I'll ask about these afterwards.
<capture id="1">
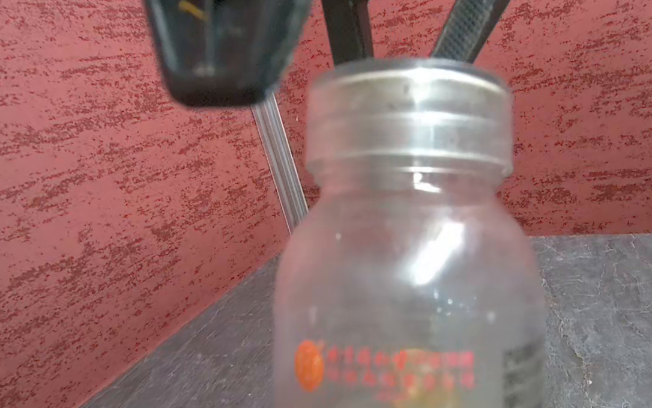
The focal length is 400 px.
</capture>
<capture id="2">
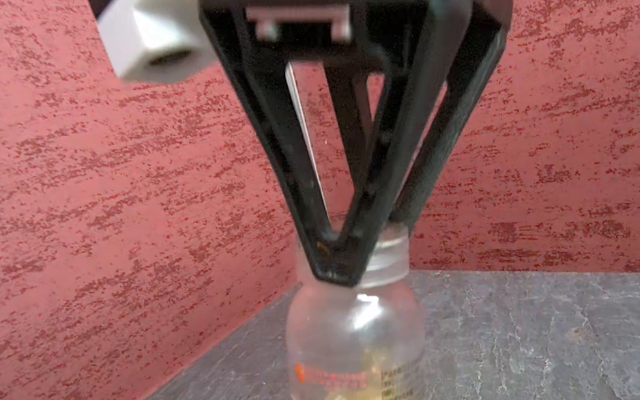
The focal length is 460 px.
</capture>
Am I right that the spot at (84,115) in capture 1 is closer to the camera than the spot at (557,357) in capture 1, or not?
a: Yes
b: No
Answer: b: No
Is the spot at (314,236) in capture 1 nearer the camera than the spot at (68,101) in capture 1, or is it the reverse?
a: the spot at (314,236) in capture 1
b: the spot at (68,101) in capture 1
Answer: a: the spot at (314,236) in capture 1
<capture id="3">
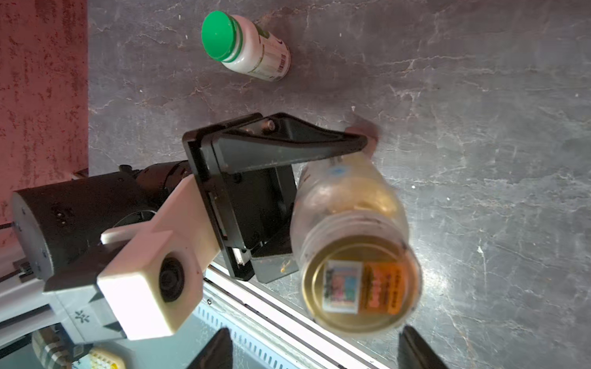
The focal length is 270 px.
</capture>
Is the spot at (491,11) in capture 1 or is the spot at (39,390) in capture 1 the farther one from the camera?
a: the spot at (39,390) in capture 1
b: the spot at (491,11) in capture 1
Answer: a: the spot at (39,390) in capture 1
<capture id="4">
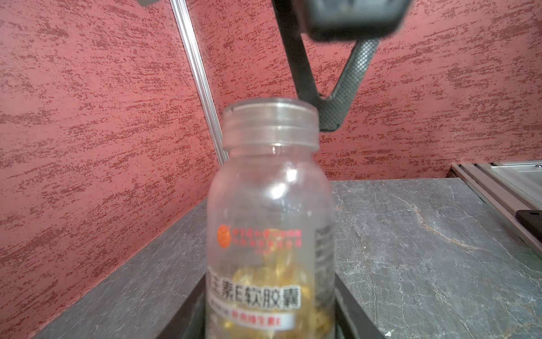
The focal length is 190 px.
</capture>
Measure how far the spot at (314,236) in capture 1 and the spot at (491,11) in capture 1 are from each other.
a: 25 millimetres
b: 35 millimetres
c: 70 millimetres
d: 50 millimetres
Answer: c: 70 millimetres
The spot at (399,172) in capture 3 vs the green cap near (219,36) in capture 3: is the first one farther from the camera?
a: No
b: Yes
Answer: b: Yes
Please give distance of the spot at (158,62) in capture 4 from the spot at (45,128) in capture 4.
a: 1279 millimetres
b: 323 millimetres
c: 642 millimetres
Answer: b: 323 millimetres
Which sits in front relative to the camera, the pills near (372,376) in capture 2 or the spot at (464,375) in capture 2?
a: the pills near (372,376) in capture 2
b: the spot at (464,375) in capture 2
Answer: a: the pills near (372,376) in capture 2
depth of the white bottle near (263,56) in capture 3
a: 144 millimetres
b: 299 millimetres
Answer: b: 299 millimetres
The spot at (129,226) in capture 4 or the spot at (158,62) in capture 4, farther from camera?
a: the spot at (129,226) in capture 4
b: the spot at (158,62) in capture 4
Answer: b: the spot at (158,62) in capture 4
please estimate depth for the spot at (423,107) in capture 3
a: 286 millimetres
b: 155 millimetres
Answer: a: 286 millimetres
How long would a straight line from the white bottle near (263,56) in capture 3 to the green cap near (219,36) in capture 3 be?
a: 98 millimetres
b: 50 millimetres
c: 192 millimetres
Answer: b: 50 millimetres
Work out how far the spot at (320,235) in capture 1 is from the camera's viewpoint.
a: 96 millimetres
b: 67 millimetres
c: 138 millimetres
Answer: b: 67 millimetres
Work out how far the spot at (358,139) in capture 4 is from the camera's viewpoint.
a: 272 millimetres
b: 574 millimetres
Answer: b: 574 millimetres
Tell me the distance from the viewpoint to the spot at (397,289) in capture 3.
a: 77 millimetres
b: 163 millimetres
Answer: a: 77 millimetres
